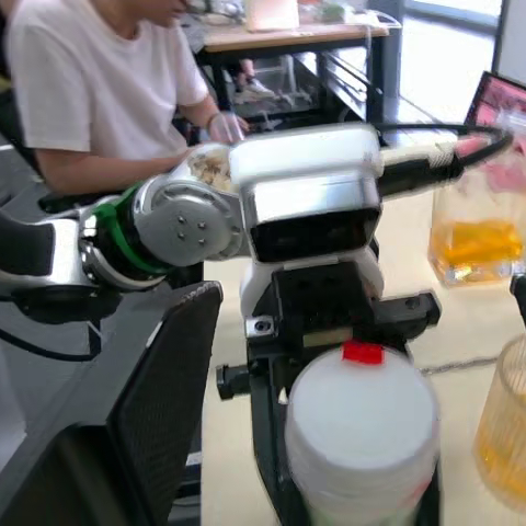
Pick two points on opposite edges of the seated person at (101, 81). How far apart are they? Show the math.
Physical size: about 38.6 cm
Edge pixels: (20, 117), (188, 44)
Size in pixels = sqrt((188 - 20)^2 + (117 - 44)^2) = 183 px
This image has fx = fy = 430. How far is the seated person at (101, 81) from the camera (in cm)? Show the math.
Depth = focal length * physical size / size in pixels = 430 * 38.6 / 183 = 90.7 cm
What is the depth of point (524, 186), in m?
0.405
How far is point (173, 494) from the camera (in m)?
0.073
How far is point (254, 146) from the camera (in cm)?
13.7
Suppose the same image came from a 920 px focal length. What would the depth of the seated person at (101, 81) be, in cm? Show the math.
Depth = focal length * physical size / size in pixels = 920 * 38.6 / 183 = 194.1 cm
